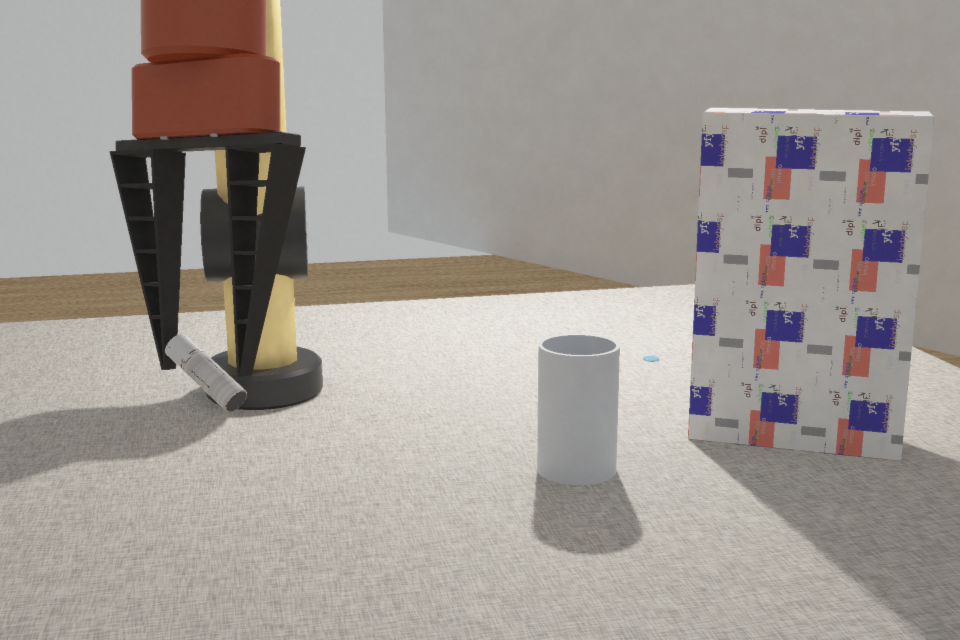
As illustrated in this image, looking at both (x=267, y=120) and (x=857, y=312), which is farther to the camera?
(x=857, y=312)

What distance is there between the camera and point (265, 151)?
56.6 centimetres

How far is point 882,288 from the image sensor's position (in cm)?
93.6

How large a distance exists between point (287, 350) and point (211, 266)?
0.114 m

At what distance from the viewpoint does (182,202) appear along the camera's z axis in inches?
23.61

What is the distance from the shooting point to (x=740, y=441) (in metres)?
1.005

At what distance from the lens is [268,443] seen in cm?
101.4

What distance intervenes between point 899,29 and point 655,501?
3.437 metres

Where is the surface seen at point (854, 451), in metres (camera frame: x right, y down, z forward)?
(0.325, 0.114, 0.976)

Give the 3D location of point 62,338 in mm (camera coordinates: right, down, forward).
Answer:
(-505, 22, 1360)

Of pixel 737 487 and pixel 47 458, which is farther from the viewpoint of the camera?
pixel 47 458

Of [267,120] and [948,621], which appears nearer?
[267,120]

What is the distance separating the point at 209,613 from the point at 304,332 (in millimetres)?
686

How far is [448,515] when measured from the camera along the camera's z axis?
0.863m

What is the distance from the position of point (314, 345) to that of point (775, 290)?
22.80 inches

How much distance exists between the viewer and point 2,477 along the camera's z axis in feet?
3.082

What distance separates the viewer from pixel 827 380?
0.969 m
